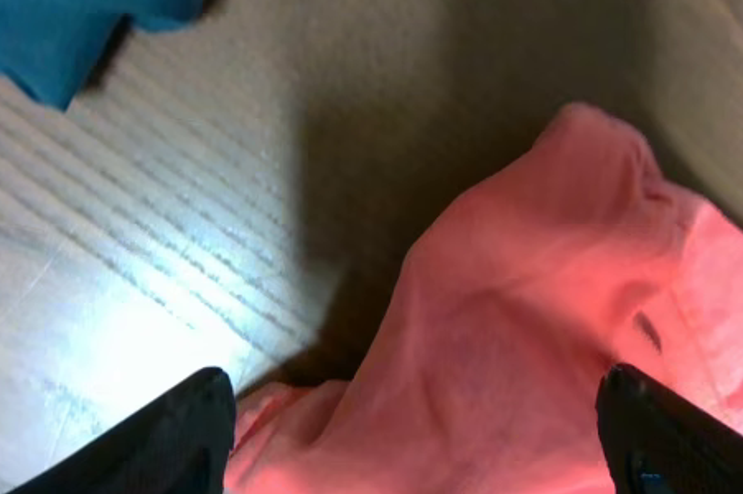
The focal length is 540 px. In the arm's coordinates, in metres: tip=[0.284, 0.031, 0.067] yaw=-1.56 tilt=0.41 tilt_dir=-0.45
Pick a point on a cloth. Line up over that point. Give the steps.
Cloth: pixel (580, 270)
Going straight down, the gripper lands at: (367, 285)
Gap right in the image ~ 0.057 m
Gap up in the image ~ 0.010 m
Image right, in the arm's axes = (cos(yaw), sin(yaw)) = (cos(-1.56), sin(-1.56)) = (0.011, -1.000)
Image up, in the arm's axes = (-sin(yaw), cos(yaw)) = (1.000, 0.011)
Move = gap right * image right + gap up * image up = 0.057 * (0.011, -1.000) + 0.010 * (1.000, 0.011) = (0.011, -0.057) m
Goal = tip + move = (0.284, 0.031) + (0.011, -0.057) = (0.295, -0.026) m
Length of the move = sqrt(0.011**2 + (-0.057)**2) = 0.058 m
Lined up already (within 0.02 m)? 0.058 >= 0.02, so no
